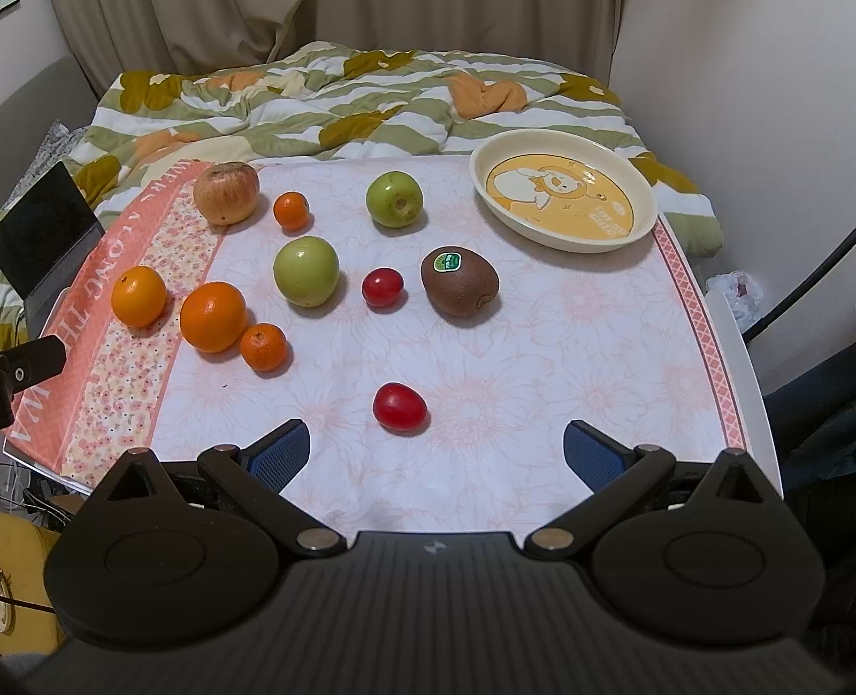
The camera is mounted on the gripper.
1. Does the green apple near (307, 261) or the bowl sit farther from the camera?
The bowl
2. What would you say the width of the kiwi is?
50 millimeters
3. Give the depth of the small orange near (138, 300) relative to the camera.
280 millimeters
